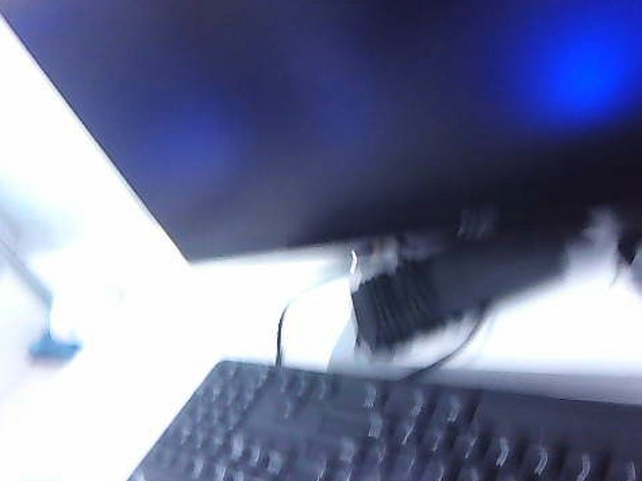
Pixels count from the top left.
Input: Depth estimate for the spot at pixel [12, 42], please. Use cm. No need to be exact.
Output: 60 centimeters
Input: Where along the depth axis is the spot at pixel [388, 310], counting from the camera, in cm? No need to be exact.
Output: 45 centimeters
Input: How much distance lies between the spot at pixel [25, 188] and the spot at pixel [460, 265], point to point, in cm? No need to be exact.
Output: 58 centimeters
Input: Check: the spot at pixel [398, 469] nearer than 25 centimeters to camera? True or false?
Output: false
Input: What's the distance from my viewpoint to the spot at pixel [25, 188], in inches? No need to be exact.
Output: 30 inches
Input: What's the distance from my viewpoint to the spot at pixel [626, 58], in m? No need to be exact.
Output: 0.27 meters
